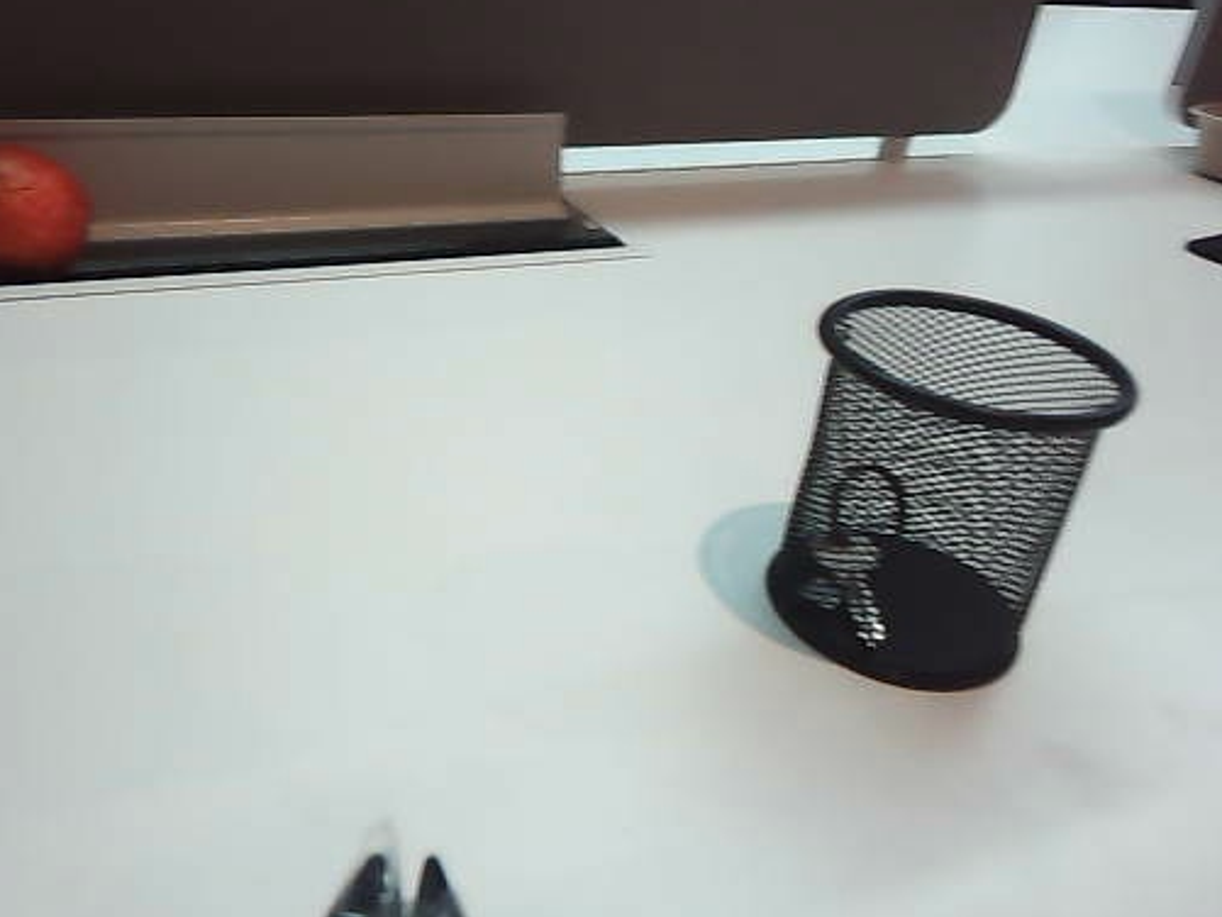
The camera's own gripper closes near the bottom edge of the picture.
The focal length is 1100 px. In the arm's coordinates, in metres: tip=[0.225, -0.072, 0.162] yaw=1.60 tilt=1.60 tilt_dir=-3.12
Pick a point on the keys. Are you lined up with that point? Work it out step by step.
Keys: at (854, 569)
Where the gripper would land, going straight down: below the image
Gap right in the image ≈ 0.121 m
Gap up in the image ≈ 0.223 m
Image right, in the arm's axes = (cos(yaw), sin(yaw)) = (cos(1.60), sin(1.60)) = (-0.029, 1.000)
Image up, in the arm's axes = (-sin(yaw), cos(yaw)) = (-1.000, -0.029)
Move = gap right · image right + gap up · image up = 0.121 · (-0.029, 1.000) + 0.223 · (-1.000, -0.029) = (-0.227, 0.115) m
New position = tip + move = (0.225, -0.072) + (-0.227, 0.115) = (-0.002, 0.043) m
Length of the move = √((-0.227)² + 0.115²) = 0.254 m
Lined up (within 0.02 m)? 0.254 ≥ 0.02, so no
